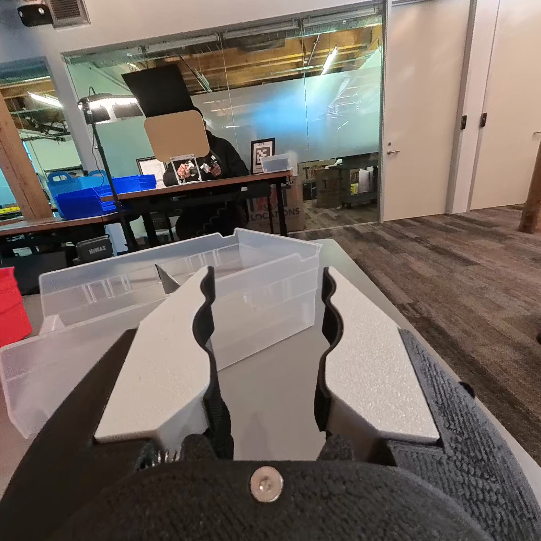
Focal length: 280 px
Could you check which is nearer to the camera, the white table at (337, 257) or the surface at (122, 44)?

The white table at (337, 257)

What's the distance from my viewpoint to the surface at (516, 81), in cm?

352.1 cm

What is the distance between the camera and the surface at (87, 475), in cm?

5.2 cm

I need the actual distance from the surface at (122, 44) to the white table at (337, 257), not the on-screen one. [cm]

419.6 cm

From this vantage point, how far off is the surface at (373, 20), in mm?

3390 mm

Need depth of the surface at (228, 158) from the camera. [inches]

93.7 in

